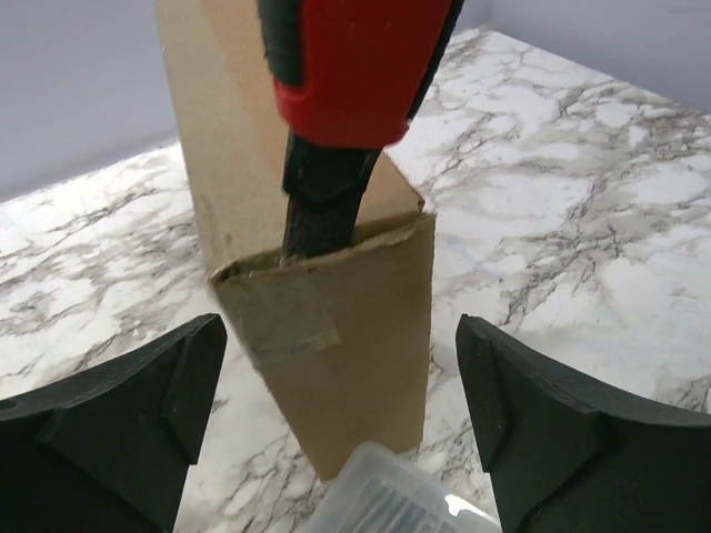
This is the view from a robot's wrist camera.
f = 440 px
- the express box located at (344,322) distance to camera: 14 cm
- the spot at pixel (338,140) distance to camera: 8 cm
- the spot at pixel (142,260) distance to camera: 37 cm
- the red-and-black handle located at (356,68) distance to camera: 7 cm
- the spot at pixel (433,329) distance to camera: 31 cm
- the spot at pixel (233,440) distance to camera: 26 cm
